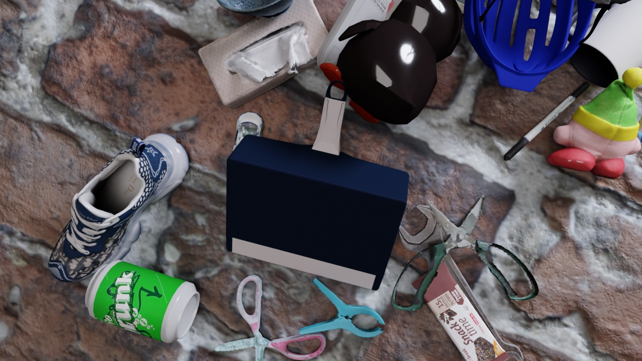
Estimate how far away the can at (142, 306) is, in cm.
66.4
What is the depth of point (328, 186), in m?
0.591
